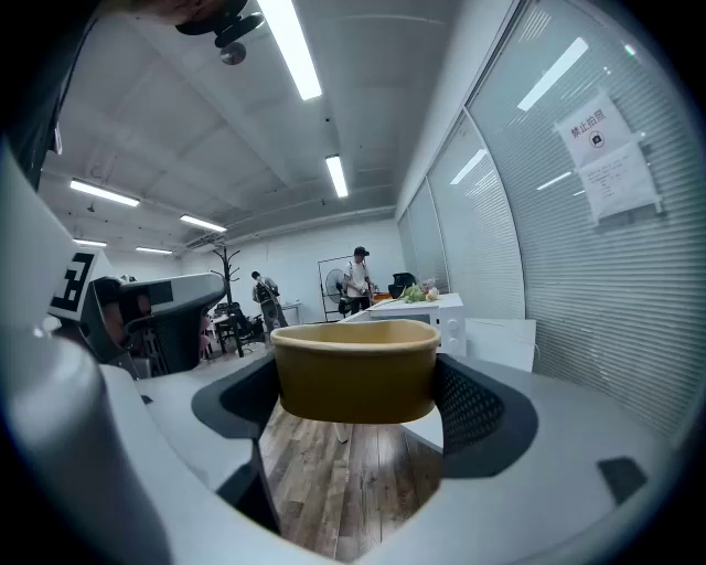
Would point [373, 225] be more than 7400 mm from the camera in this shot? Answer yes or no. no
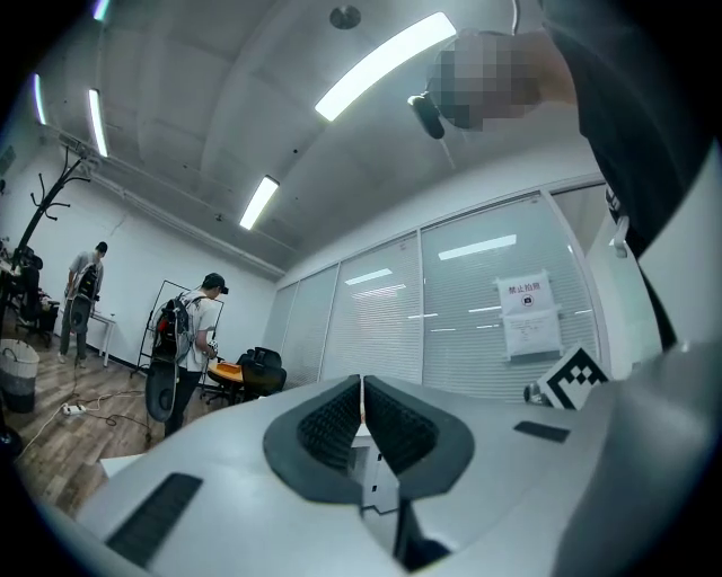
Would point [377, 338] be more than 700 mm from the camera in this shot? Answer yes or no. yes
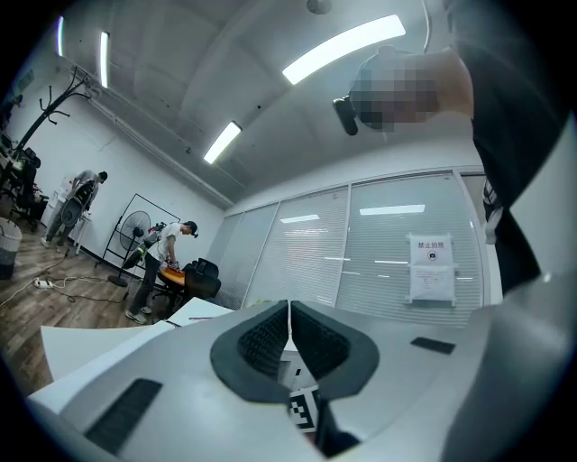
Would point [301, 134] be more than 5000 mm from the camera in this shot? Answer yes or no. no
